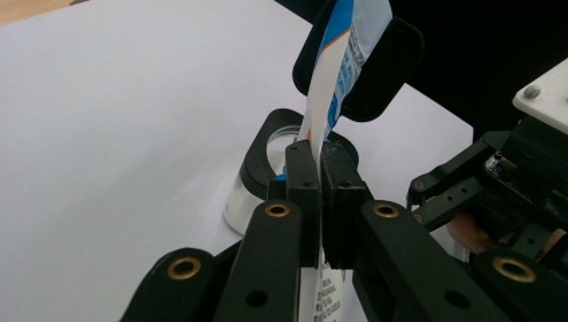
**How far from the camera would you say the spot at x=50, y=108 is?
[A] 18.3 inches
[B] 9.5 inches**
[B] 9.5 inches

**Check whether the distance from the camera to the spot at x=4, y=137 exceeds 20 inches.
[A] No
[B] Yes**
[A] No

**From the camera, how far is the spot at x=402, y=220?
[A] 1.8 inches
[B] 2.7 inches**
[B] 2.7 inches

